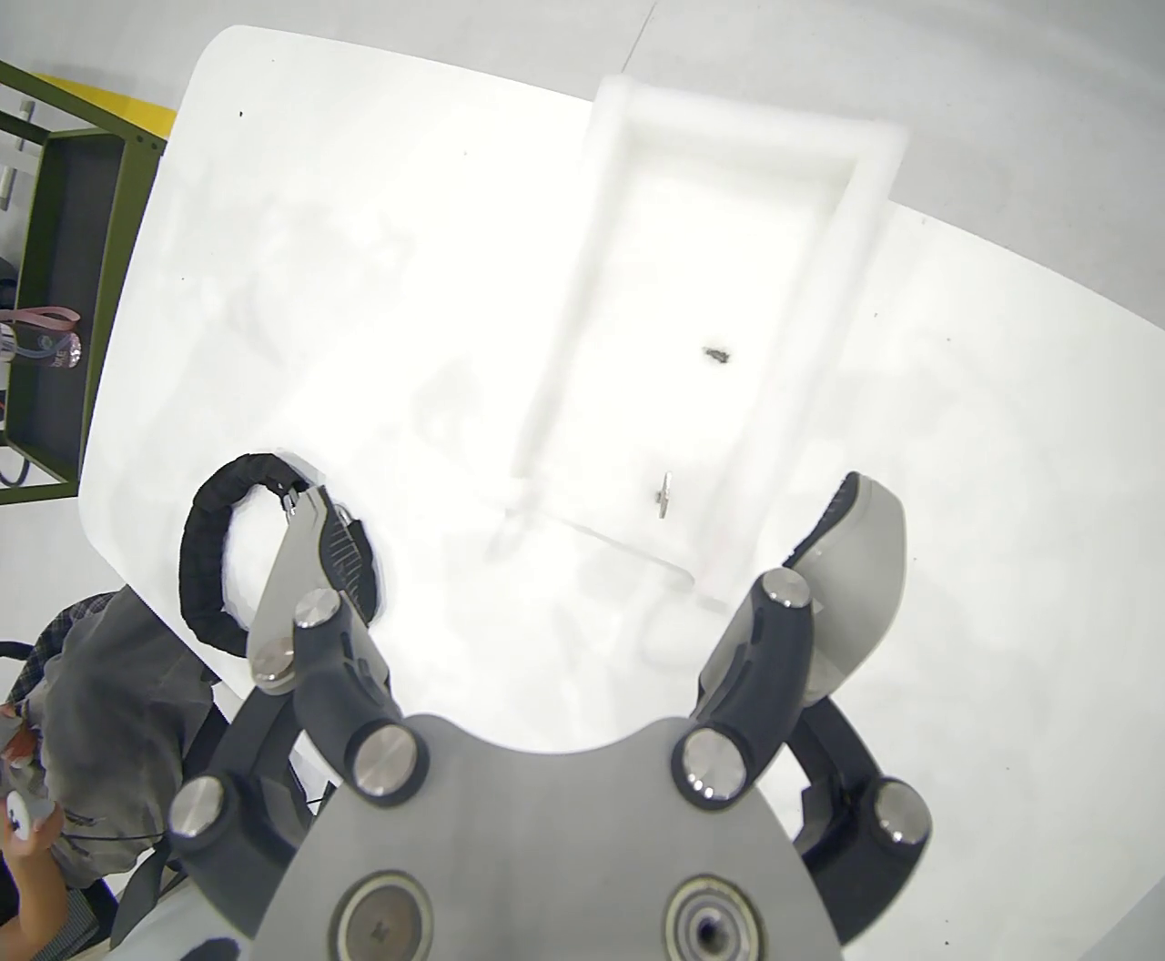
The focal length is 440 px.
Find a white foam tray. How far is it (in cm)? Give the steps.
Location: (730, 221)
Edge pixels: (619, 543), (755, 106)
Apparent size = √((755 − 619)² + (543 − 106)²) = 458 px
Real size ≈ 25.8 cm
Distance = focal length × real size ÷ apparent size = 440 × 25.8 ÷ 458 = 24.8 cm
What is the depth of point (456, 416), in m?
0.327
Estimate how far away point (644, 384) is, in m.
0.270
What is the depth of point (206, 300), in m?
0.408
